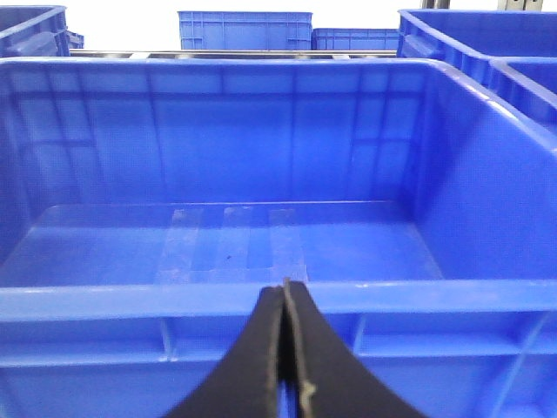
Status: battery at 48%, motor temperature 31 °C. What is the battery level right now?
The battery is at 48%.
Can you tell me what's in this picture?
A dark, pointed gripper reaches toward an empty blue plastic bin, with more blue bins visible behind and beside it.
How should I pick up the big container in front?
Hold it firmly by the rim on two opposite sides and lift it level.
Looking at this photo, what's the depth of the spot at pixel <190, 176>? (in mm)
446 millimetres
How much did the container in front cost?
I can't tell that from a photo.
